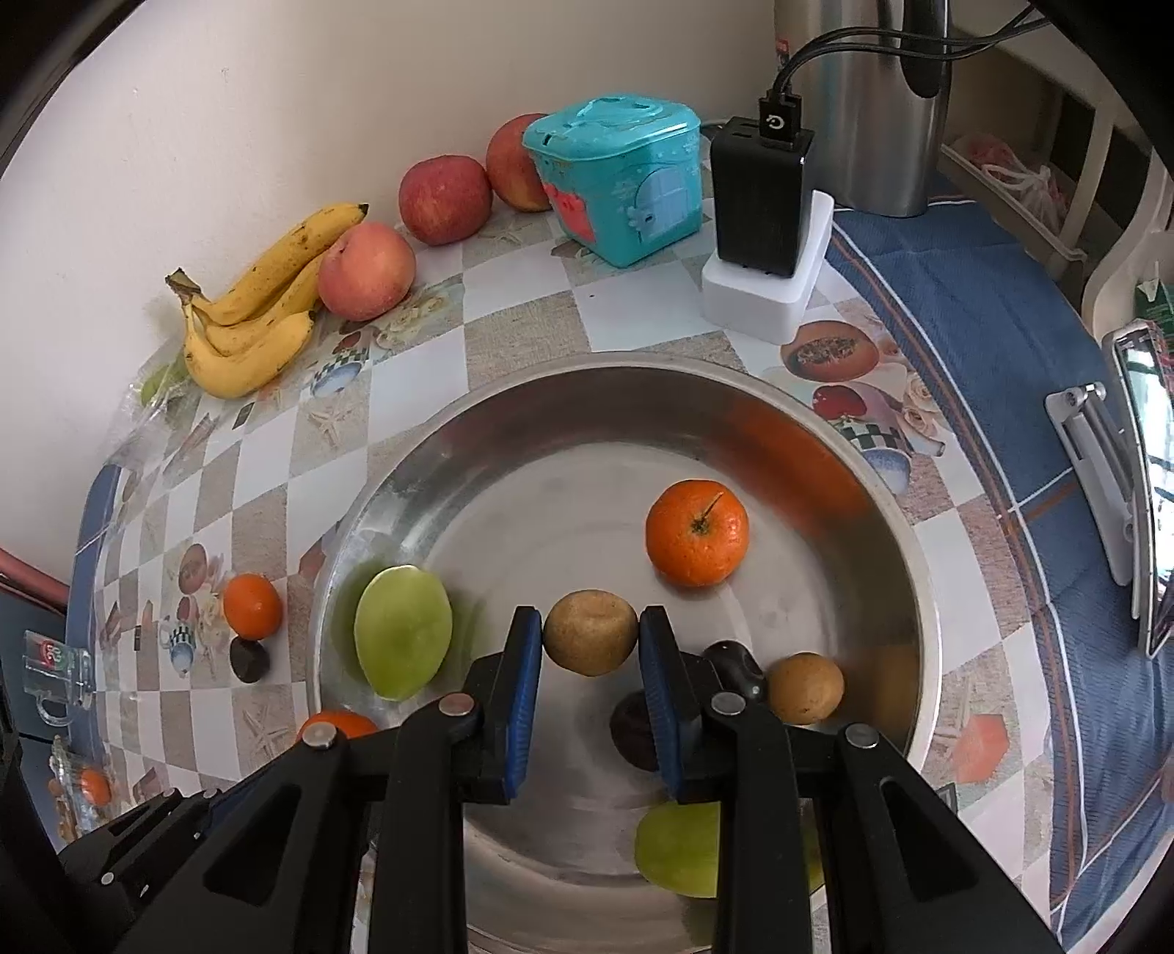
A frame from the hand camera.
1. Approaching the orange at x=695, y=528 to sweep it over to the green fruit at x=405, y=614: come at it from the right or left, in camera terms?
right
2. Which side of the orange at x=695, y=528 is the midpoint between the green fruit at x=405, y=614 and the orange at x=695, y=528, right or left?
left
